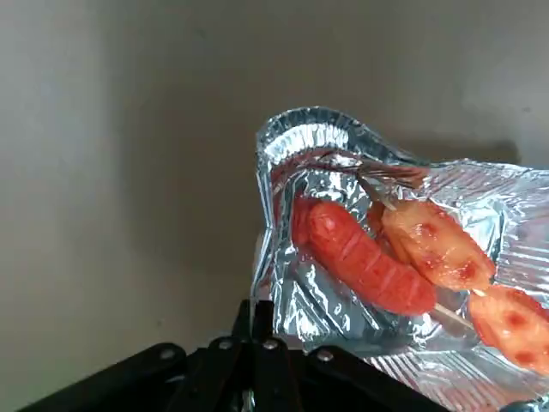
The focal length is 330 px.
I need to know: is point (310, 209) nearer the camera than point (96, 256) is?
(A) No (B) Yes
B
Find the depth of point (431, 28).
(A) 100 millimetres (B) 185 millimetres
B
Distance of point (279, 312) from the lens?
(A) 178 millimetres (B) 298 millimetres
A
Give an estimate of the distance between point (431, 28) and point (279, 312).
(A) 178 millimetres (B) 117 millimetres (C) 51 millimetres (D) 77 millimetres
A
